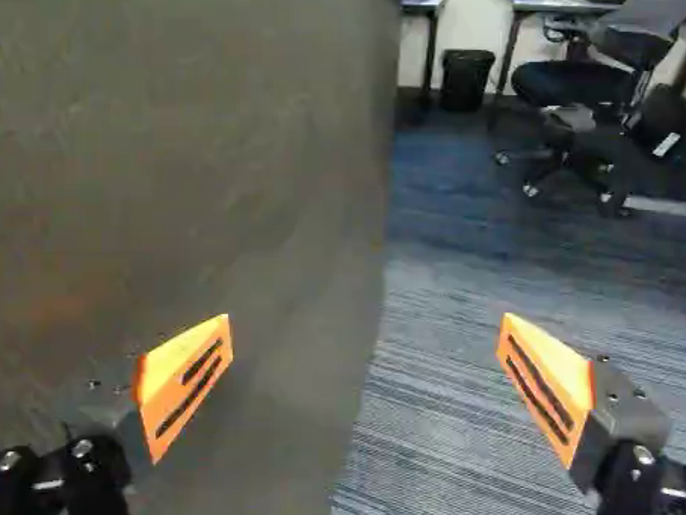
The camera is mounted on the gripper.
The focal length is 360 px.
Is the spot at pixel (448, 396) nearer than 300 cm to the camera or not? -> Yes.
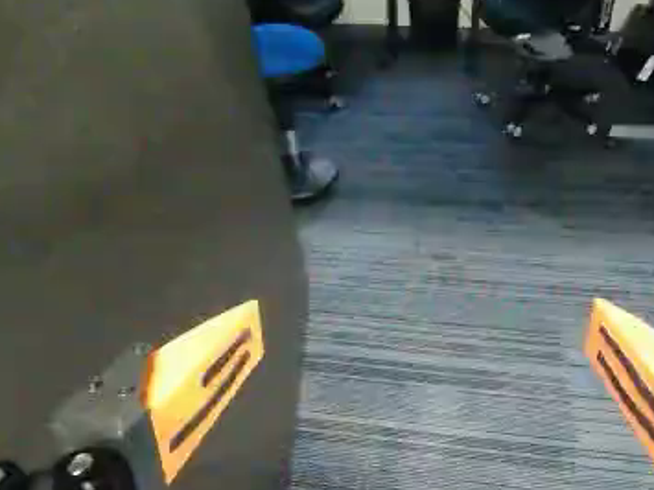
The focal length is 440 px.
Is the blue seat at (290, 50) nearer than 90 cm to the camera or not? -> No.
